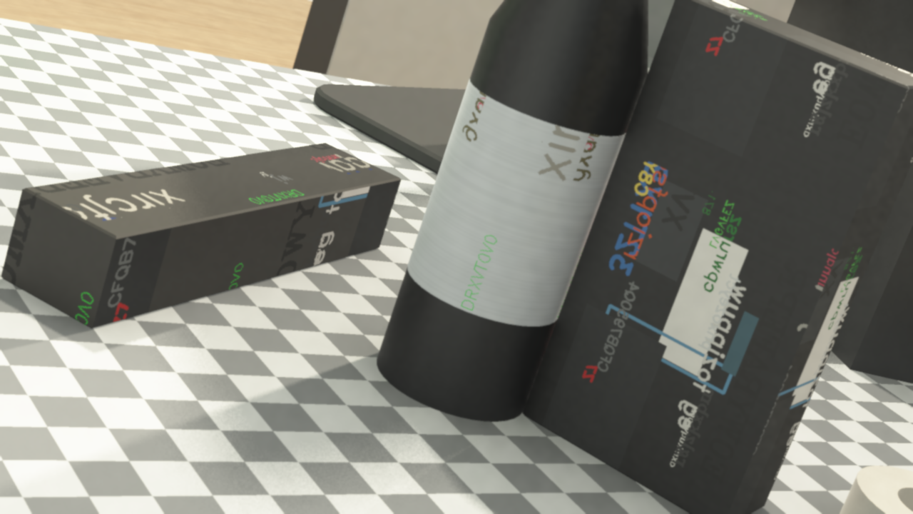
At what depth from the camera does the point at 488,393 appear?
58.0 centimetres

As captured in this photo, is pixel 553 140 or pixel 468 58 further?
pixel 468 58

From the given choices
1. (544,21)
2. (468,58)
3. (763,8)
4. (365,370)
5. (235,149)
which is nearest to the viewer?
(544,21)

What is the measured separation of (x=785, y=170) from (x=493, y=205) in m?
0.10

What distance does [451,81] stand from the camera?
6.297ft

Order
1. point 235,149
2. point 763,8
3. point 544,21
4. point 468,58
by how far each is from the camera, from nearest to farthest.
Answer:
point 544,21, point 235,149, point 763,8, point 468,58

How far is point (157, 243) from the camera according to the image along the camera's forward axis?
0.56 metres

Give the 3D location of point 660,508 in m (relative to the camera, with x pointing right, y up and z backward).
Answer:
(0.073, -0.090, -0.562)

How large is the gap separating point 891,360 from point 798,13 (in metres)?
0.23

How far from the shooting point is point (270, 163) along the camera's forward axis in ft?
2.21

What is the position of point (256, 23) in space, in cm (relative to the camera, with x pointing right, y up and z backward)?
(-66.7, 77.9, -526.5)

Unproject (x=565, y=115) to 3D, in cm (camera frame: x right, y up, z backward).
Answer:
(3.8, 4.9, -54.4)

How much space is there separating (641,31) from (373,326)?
0.17 m

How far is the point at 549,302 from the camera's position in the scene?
0.58m

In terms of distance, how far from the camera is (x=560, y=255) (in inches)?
22.35

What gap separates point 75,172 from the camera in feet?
2.28

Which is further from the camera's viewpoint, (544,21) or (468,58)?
(468,58)

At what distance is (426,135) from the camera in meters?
0.91

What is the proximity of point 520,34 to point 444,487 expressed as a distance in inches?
6.15

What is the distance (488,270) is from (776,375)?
0.11 m

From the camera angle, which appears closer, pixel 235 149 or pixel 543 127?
pixel 543 127

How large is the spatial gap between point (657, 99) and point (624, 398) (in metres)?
0.11

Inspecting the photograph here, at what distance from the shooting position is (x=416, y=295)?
579mm
